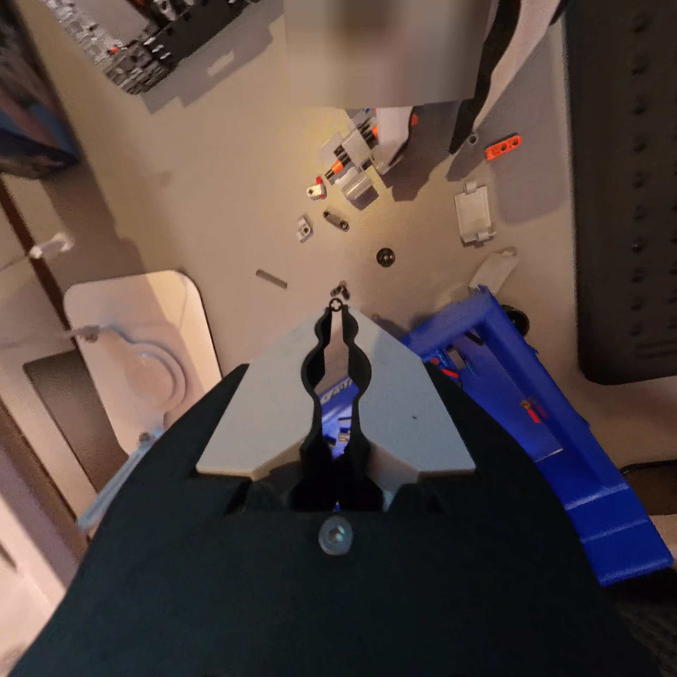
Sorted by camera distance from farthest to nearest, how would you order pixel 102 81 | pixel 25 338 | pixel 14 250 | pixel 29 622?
pixel 25 338, pixel 14 250, pixel 102 81, pixel 29 622

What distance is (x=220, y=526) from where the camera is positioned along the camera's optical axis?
0.050 meters

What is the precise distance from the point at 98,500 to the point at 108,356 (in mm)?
156

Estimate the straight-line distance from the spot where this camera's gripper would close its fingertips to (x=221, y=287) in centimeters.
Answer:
18.3

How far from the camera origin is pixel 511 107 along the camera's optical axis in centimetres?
21.0

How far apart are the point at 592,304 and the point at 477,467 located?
241 mm

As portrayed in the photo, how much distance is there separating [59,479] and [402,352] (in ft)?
1.857

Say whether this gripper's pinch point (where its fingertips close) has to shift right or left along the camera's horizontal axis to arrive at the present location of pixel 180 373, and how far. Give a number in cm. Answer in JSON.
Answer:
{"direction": "left", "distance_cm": 17.5}

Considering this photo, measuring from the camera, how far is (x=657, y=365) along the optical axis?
0.742ft

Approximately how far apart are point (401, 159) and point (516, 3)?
0.110 meters

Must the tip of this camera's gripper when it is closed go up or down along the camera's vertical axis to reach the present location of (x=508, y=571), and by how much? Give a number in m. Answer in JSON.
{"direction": "down", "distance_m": 0.052}

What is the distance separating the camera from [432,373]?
0.297ft

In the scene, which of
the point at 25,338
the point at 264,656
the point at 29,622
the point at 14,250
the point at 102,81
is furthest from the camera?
the point at 25,338

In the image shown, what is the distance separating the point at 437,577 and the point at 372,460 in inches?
1.05

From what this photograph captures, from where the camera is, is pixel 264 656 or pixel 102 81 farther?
pixel 102 81

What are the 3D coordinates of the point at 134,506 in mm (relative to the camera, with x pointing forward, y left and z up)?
(57, 41, -34)

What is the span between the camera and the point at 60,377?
0.354 m

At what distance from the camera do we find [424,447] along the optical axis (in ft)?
0.223

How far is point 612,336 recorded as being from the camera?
8.91 inches

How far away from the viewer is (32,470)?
17.9 cm

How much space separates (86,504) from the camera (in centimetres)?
41.9

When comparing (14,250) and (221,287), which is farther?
(14,250)

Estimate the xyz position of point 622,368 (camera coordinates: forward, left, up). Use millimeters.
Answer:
(231, -231, -24)

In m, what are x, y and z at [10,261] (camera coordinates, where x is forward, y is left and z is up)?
(0.315, 0.364, 0.085)

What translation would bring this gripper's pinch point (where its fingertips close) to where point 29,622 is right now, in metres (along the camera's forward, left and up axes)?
(0.023, 0.190, -0.190)

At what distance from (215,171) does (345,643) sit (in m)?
0.310

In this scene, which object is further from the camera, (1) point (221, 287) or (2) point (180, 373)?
(2) point (180, 373)
